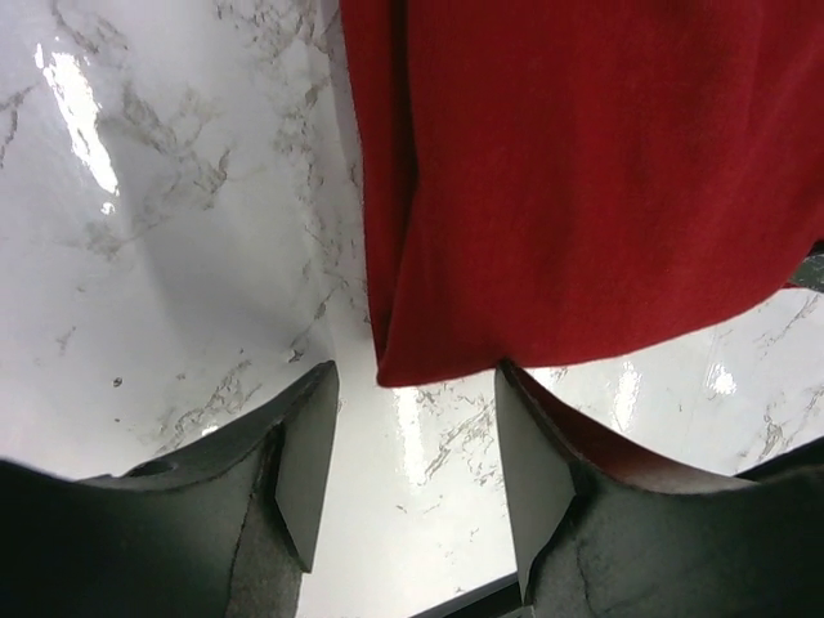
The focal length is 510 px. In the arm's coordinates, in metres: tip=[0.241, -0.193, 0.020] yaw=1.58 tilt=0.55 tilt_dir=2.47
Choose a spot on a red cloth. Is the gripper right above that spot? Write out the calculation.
Red cloth: at (594, 177)
Where the gripper would land: (413, 374)
Error right in the image ≈ 0.051 m
Error up in the image ≈ 0.056 m
Image right, in the arm's axes = (cos(yaw), sin(yaw)) = (cos(1.58), sin(1.58)) = (-0.009, 1.000)
Image up, in the arm's axes = (-sin(yaw), cos(yaw)) = (-1.000, -0.009)
Move = error right × image right + error up × image up = 0.051 × (-0.009, 1.000) + 0.056 × (-1.000, -0.009) = (-0.056, 0.050) m
New position = tip + move = (0.241, -0.193) + (-0.056, 0.050) = (0.185, -0.143) m
Length of the move = √((-0.056)² + 0.050²) = 0.075 m
Lined up (within 0.02 m)? 0.075 ≥ 0.02, so no
